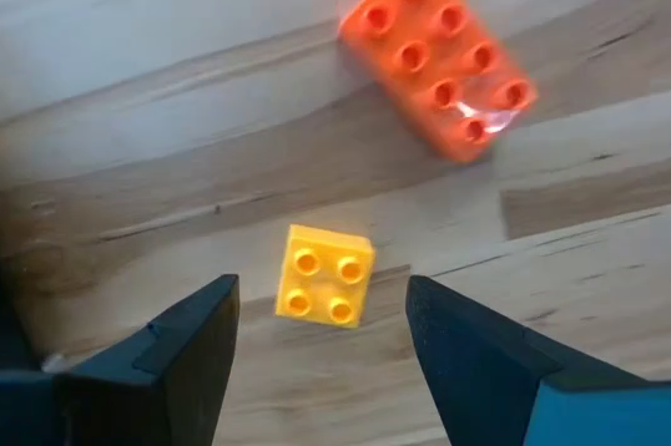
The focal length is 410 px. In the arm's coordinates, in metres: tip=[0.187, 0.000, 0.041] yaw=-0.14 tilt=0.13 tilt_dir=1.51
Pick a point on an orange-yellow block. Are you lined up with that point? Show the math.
Orange-yellow block: pixel (328, 263)
Spot straight below the gripper: (323, 259)
Offset right in the picture ≈ 0.002 m
Offset up in the picture ≈ -0.002 m
Picture right, in the arm's axes = (cos(yaw), sin(yaw)) = (cos(-0.14), sin(-0.14)) = (0.990, -0.140)
Picture up, in the arm's axes = (-sin(yaw), cos(yaw)) = (0.140, 0.990)
Move = offset right × picture right + offset up × picture up = 0.002 × (0.990, -0.140) + (-0.002) × (0.140, 0.990) = (0.002, -0.002) m
New position = tip + move = (0.187, 0.000) + (0.002, -0.002) = (0.189, -0.002) m
Length of the move = √(0.002² + (-0.002)²) = 0.003 m
Lined up (within 0.02 m)? 0.003 < 0.02, so yes
